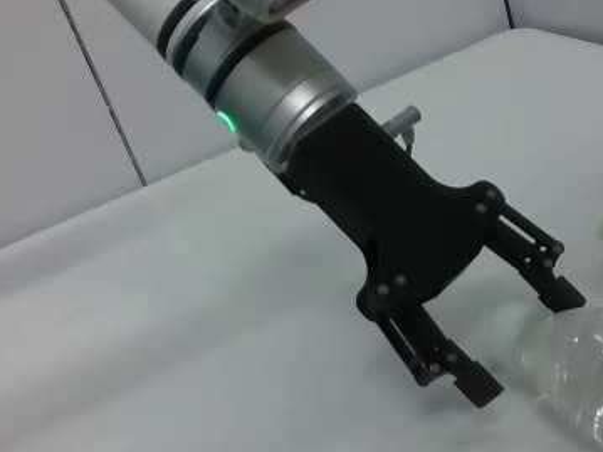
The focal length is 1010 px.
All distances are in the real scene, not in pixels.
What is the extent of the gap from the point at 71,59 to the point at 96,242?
0.159 meters

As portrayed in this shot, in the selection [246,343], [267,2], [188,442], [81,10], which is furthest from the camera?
[81,10]

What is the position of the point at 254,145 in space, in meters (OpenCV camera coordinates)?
(-0.021, -0.036, 0.459)

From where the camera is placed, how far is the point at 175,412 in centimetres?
58.2

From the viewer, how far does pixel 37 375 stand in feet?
2.208

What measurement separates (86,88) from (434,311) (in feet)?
1.419

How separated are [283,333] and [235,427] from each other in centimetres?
8.7

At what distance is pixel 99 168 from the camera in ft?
3.017

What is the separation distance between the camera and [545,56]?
91.3cm

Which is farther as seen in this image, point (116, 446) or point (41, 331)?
point (41, 331)

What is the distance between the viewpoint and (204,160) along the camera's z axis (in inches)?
37.49

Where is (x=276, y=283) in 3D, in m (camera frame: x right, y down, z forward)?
(-0.017, 0.038, 0.683)

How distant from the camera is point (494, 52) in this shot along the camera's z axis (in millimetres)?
964

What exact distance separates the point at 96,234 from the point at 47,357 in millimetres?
190

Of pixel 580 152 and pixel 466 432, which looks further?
pixel 580 152

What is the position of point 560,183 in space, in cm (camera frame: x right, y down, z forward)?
(17.6, -2.9, 68.3)

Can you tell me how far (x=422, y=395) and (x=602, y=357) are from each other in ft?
0.410

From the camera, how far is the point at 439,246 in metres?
0.445

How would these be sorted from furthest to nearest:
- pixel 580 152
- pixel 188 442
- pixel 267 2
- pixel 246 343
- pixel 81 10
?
pixel 81 10 > pixel 580 152 > pixel 246 343 > pixel 188 442 > pixel 267 2

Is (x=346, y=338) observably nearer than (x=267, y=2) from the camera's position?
No

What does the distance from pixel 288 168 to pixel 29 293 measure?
0.401 metres

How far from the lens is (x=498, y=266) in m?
0.611

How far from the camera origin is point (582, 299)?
473 millimetres
